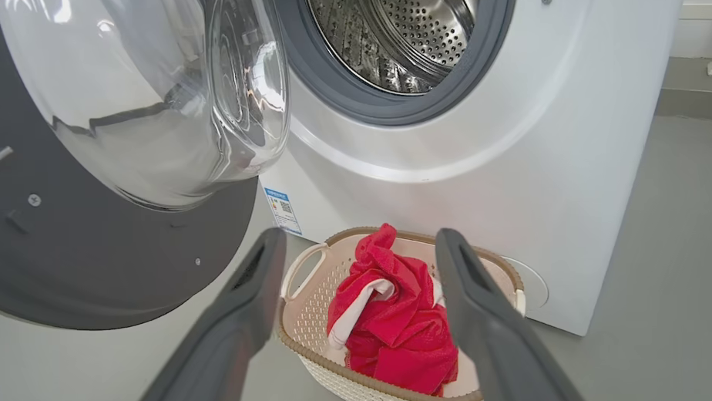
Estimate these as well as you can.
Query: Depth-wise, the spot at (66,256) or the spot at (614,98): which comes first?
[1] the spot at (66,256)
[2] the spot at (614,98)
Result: [1] the spot at (66,256)
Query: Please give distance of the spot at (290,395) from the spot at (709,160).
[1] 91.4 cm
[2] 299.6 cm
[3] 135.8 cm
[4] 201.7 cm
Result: [1] 91.4 cm
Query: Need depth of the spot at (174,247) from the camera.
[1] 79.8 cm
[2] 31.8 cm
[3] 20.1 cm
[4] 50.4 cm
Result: [2] 31.8 cm
